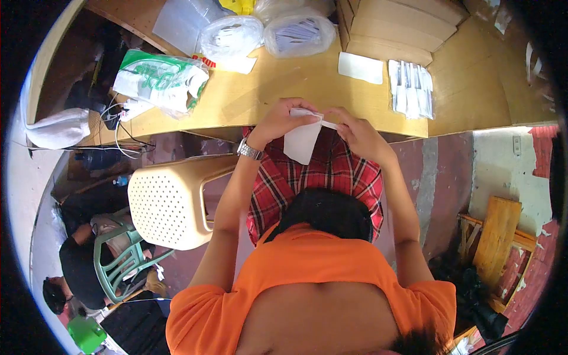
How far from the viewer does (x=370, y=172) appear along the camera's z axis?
0.462 m

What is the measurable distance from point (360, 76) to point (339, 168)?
262 mm

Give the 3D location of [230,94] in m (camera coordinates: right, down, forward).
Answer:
(-0.146, -0.231, 0.445)

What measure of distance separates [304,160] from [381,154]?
173mm

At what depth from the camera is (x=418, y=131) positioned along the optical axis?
39.9cm

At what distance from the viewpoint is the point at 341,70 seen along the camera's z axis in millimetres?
400

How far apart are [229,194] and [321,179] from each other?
235 millimetres

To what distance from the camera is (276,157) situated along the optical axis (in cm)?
52.9

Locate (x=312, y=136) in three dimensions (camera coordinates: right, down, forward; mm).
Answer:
(58, -86, 361)

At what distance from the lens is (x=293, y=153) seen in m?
0.400

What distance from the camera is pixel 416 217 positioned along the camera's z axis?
295 millimetres

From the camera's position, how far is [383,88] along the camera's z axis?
398mm

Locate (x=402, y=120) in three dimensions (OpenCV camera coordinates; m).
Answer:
(0.321, -0.157, 0.399)

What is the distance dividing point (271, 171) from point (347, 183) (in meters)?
0.202

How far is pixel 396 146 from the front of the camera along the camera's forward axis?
0.946 metres

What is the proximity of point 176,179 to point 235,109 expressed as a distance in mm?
255

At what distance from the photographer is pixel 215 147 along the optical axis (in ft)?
3.377
